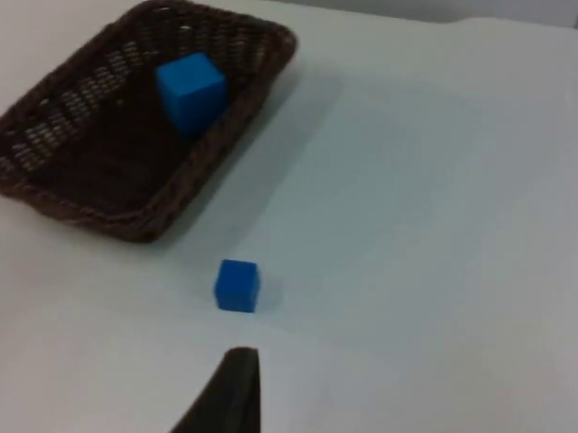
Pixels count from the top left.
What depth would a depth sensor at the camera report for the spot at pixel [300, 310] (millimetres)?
449
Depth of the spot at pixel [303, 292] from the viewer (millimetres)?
459
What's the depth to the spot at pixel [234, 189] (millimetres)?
541
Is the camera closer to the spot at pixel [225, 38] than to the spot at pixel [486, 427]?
Nope
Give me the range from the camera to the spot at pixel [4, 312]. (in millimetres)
464
